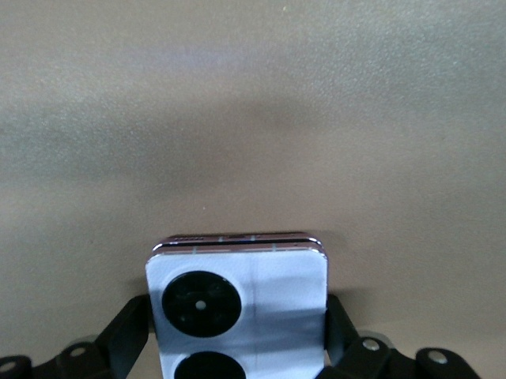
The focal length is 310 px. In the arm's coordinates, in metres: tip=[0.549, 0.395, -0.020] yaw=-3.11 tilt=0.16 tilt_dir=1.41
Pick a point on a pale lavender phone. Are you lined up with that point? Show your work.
Pale lavender phone: pixel (237, 305)
Where the gripper would land: (234, 301)
Error right in the picture: about 0.005 m
Error up in the picture: about 0.023 m
Picture right, in the arm's axes = (cos(yaw), sin(yaw)) = (cos(-3.11), sin(-3.11)) = (-1.000, -0.032)
Picture up, in the arm's axes = (-sin(yaw), cos(yaw)) = (0.032, -1.000)
Move = error right * picture right + error up * picture up = 0.005 * (-1.000, -0.032) + 0.023 * (0.032, -1.000) = (-0.004, -0.023) m
Target = tip + move = (0.549, 0.395) + (-0.004, -0.023) = (0.545, 0.372) m
Length of the move = sqrt((-0.004)^2 + (-0.023)^2) = 0.023 m
Lined up (within 0.02 m)? 0.023 >= 0.02, so no
